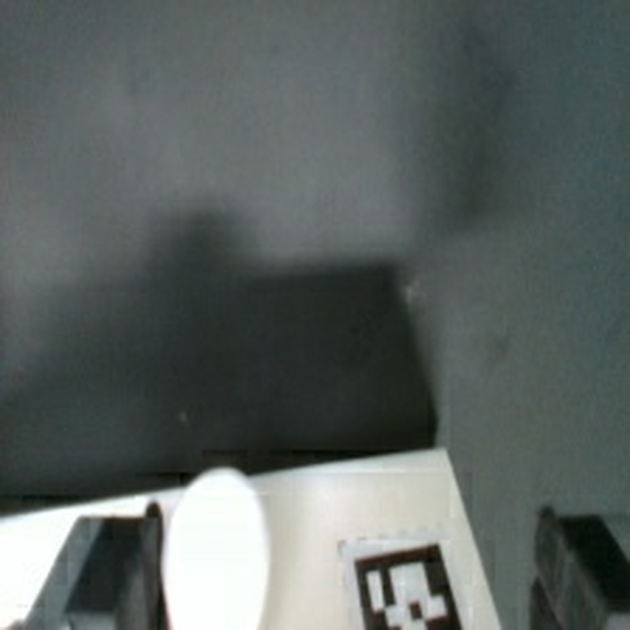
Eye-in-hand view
Question: Estimate the distance between the camera and pixel (569, 282). Report lengths in cm. Digits only.
Answer: 10.7

Question: Now find how far pixel (566, 111) is from pixel (136, 232). Report lengths in cm. Digits only.
Answer: 8.6

Question: does pixel (566, 111) sit further than 4 cm away from the lens
Reply YES or NO.
Answer: YES.

Question: Camera distance of pixel (217, 102), in cm? Digits only.
Answer: 7.8

Question: If I'm looking through this camera, how far away is pixel (116, 167), in cm? Digits only.
Answer: 7.9

Question: How much is the distance from pixel (386, 127) to pixel (116, 167), in cm? Digits only.
Answer: 5.0

Question: Quick check: how far is pixel (569, 282) from pixel (217, 102), in cm? Digits only.
Answer: 8.4

